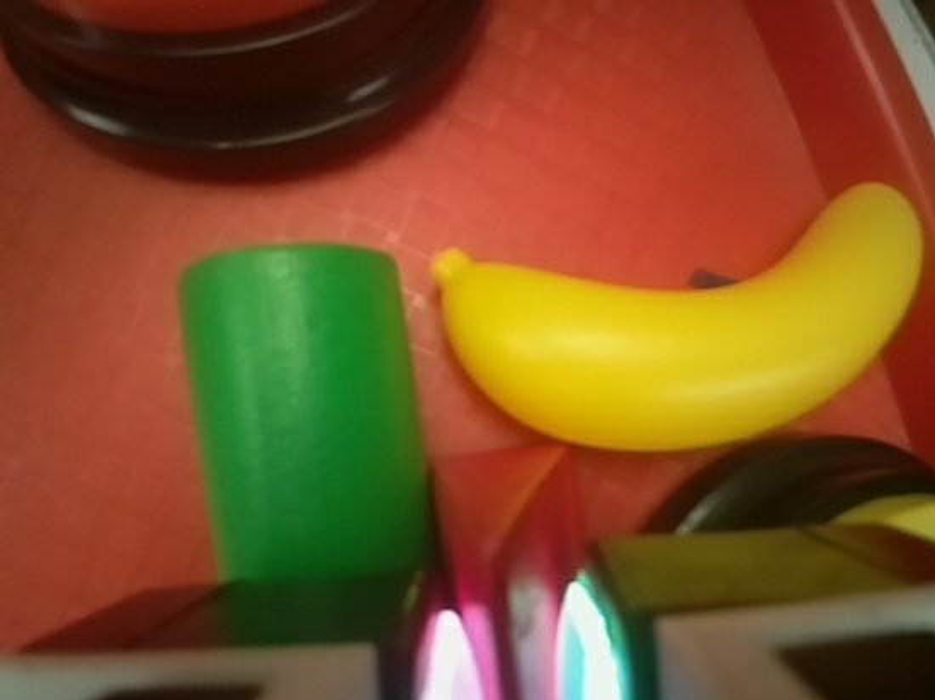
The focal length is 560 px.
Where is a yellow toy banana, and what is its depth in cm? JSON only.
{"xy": [680, 350], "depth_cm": 8.5}
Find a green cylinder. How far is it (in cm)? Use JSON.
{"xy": [305, 410], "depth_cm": 6.9}
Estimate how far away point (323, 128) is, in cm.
8.5
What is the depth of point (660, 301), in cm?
8.8
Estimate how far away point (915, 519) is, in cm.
7.9
